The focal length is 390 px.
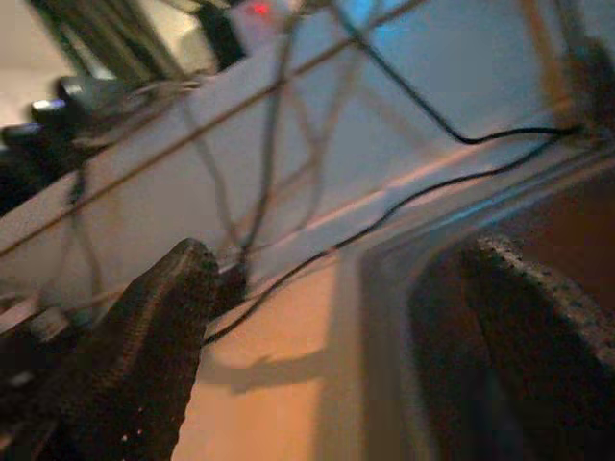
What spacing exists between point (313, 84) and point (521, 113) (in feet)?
0.72

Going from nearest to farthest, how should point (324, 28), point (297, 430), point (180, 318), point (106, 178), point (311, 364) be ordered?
1. point (180, 318)
2. point (297, 430)
3. point (311, 364)
4. point (324, 28)
5. point (106, 178)

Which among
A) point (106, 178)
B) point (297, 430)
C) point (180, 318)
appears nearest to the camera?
point (180, 318)

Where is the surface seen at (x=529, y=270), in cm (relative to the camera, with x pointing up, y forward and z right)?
(-0.7, 7.8, 4.4)

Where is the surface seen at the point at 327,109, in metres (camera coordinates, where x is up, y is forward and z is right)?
(0.133, 0.414, 0.017)

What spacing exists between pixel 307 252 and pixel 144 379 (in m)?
0.41

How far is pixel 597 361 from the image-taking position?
61 mm

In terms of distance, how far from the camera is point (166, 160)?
45.0cm

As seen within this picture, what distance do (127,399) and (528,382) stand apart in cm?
7.2

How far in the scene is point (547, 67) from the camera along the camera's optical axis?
1.247 ft

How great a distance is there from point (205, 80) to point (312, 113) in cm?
11.9

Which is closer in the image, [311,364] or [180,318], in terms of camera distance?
[180,318]

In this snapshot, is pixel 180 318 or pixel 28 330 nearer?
pixel 180 318

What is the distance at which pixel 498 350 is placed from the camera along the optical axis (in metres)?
0.09

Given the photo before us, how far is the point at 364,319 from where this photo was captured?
312mm

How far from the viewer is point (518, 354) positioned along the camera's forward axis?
0.08m

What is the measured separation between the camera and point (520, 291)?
0.08m

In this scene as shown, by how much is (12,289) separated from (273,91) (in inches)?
18.48

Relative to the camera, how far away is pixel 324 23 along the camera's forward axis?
1.225 ft

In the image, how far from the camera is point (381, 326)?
294mm

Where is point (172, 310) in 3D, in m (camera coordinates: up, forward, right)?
(-0.015, 0.077, -0.027)

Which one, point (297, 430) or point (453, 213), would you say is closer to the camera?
point (297, 430)

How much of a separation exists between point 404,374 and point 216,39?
408 millimetres
